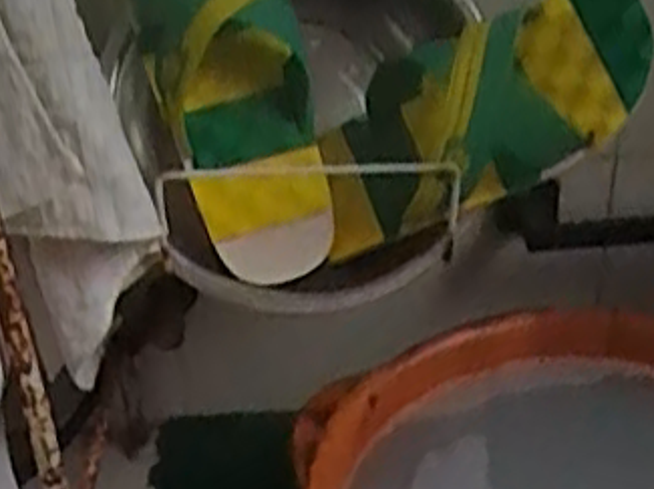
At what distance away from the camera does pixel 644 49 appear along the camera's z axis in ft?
2.170

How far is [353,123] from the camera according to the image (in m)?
0.763

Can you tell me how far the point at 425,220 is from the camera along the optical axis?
713mm

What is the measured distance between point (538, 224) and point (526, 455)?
0.201m

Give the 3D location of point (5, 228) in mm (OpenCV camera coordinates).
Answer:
(-179, -9, 620)

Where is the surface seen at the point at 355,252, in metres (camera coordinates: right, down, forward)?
(0.018, 0.005, 0.734)

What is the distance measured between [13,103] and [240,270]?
228 millimetres

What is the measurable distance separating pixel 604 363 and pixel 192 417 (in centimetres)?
45.3

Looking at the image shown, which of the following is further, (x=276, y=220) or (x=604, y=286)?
(x=604, y=286)

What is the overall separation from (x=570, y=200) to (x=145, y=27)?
1.232ft

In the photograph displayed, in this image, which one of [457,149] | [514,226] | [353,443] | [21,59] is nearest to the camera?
[21,59]

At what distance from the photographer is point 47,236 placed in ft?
2.102

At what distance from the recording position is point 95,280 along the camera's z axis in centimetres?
67.3

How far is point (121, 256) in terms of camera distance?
666 millimetres

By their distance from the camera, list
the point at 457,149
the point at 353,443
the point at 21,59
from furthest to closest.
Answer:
1. the point at 353,443
2. the point at 457,149
3. the point at 21,59

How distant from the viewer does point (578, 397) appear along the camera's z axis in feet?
2.529

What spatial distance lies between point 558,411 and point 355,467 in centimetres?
14.3

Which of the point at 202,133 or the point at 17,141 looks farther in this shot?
the point at 202,133

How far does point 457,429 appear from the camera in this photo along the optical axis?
76.7 centimetres

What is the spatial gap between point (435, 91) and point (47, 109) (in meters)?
0.248

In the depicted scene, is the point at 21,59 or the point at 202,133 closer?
the point at 21,59

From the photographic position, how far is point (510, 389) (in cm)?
77.6

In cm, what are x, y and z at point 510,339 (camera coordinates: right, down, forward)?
(12.4, 6.4, 78.3)
